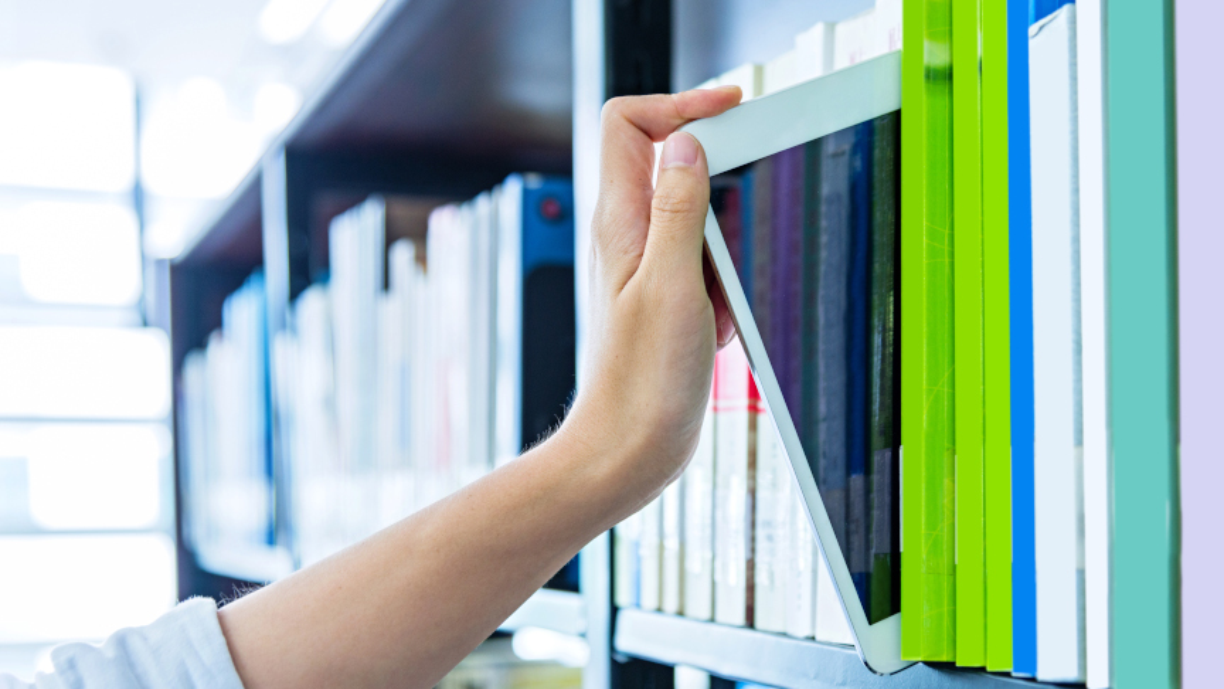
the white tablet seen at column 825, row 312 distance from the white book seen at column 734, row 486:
16.6cm
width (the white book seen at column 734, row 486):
1.8cm
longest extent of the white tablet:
23.1cm
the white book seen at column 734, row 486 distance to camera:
76.1cm
